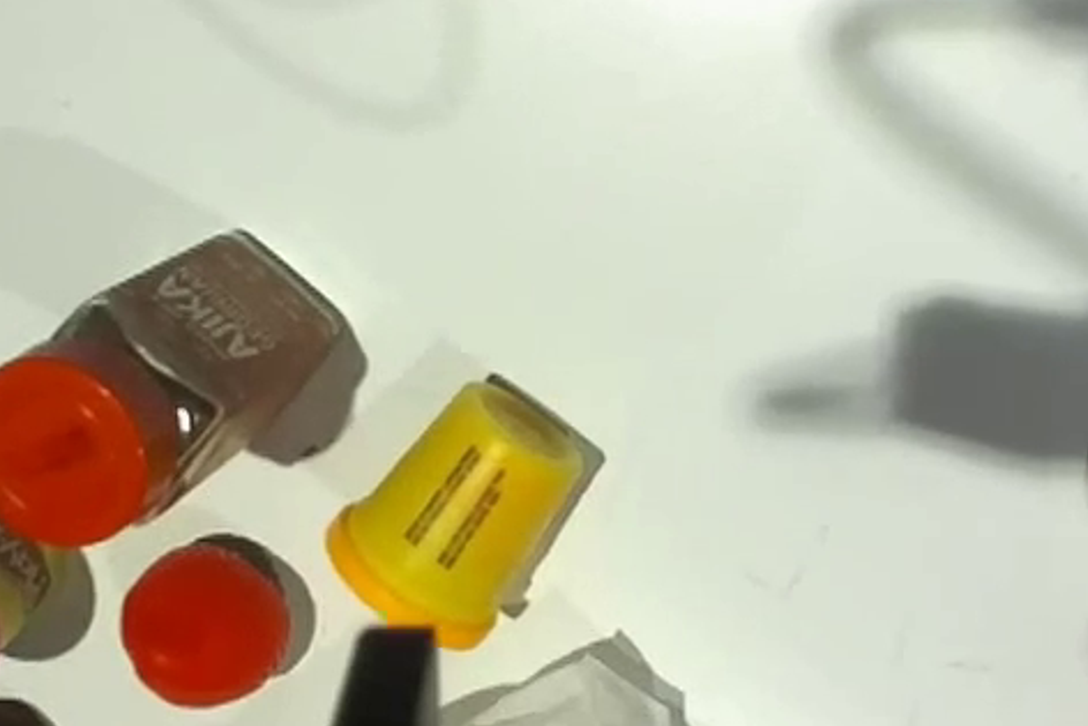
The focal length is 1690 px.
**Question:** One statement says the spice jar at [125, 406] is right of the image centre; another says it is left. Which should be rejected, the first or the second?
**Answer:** the first

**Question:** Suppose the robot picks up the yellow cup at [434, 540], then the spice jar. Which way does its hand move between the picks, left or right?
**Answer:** left

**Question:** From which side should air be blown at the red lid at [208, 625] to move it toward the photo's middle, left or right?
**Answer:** left

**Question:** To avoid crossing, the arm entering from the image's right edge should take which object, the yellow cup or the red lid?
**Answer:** the yellow cup

